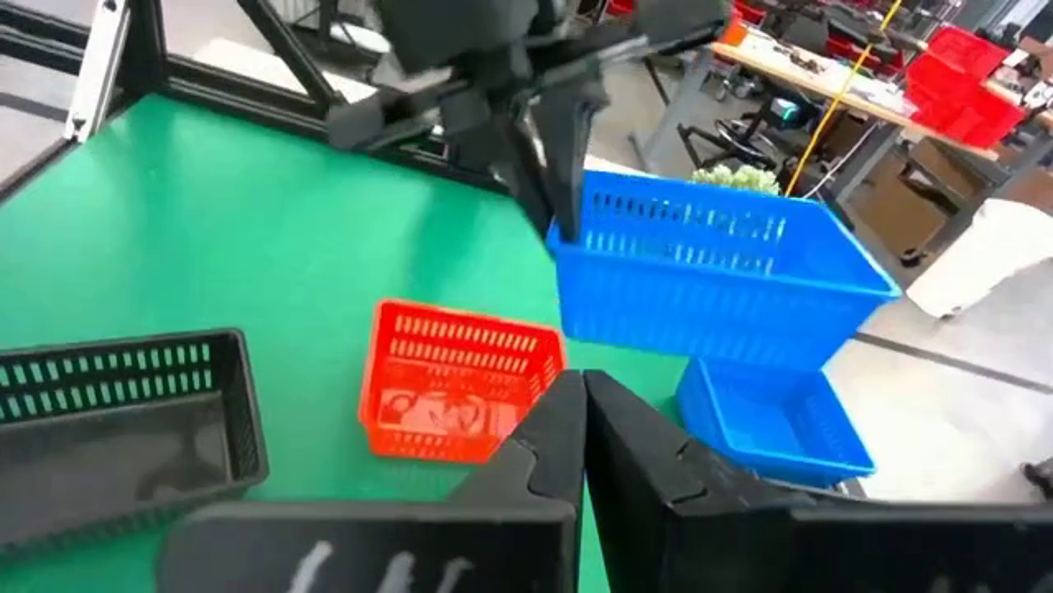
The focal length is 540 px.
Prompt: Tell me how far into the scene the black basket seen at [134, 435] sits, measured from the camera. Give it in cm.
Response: Approx. 33 centimetres

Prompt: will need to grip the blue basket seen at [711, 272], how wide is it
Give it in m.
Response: Approx. 0.14 metres

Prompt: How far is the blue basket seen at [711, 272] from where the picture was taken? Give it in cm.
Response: Approx. 23 centimetres

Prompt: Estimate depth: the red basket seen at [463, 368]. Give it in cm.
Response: Approx. 45 centimetres

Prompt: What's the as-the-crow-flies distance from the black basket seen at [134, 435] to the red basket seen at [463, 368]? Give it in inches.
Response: Approx. 9 inches

